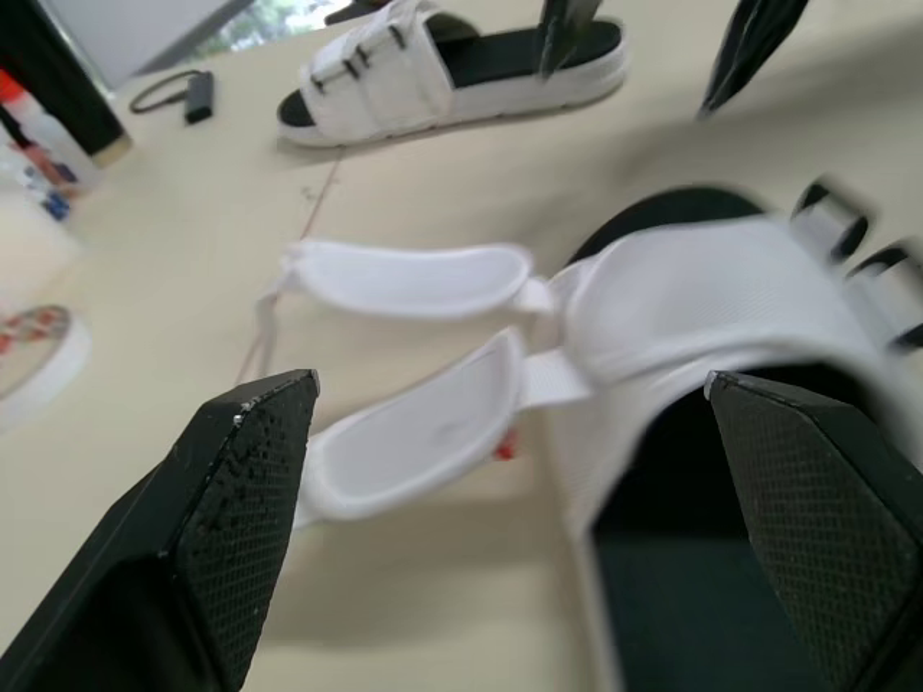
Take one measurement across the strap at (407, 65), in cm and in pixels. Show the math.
Physical size: about 13.1 cm
Edges: (317, 124), (470, 26)
Size in the image = sqrt((470 - 317)^2 + (124 - 26)^2) = 182 px
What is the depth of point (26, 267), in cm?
35.0
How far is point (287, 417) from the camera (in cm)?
8.6
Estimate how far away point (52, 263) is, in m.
0.364
